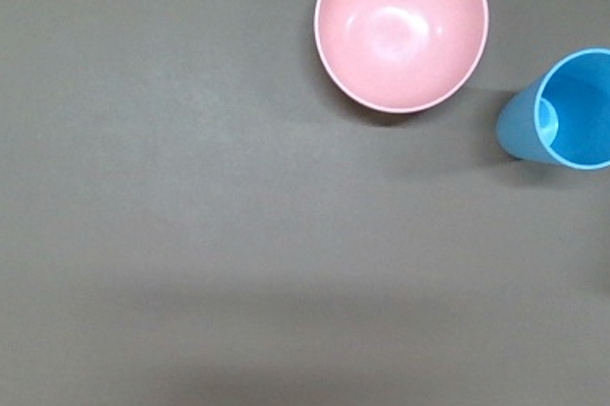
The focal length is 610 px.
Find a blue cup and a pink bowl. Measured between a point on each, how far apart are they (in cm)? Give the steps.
Blue cup: pixel (582, 115), depth ≈ 49.7 cm
Pink bowl: pixel (402, 5), depth ≈ 49.9 cm
Difference in the image plane ≈ 17.4 cm
Depth difference = 49.9 − 49.7 = 0.2 cm
Straight-line distance = √(difference in the image plane² + depth difference²) = √(17.4² + 0.2²) = 17.4 cm
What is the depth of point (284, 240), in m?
0.545
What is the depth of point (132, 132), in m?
0.530
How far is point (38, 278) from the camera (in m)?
0.549
